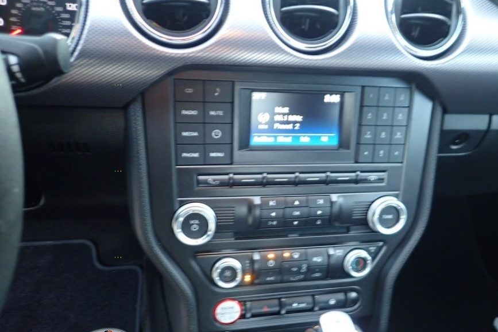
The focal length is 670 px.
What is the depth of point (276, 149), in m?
0.643
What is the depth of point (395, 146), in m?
0.679
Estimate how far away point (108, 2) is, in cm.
57.4
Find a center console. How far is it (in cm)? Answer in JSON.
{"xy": [281, 192], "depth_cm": 65.6}
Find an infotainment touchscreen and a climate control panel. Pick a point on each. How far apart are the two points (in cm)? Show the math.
Infotainment touchscreen: at (295, 120), depth: about 64.2 cm
Climate control panel: at (290, 265), depth: about 68.2 cm
Difference across the image: about 14.5 cm
Depth difference = 68.2 - 64.2 = 4.0 cm
Total distance = sqrt(difference across the image^2 + depth difference^2) = sqrt(14.5^2 + 4.0^2) = 15.0 cm
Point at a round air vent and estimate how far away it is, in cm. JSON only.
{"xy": [425, 15], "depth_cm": 64.6}
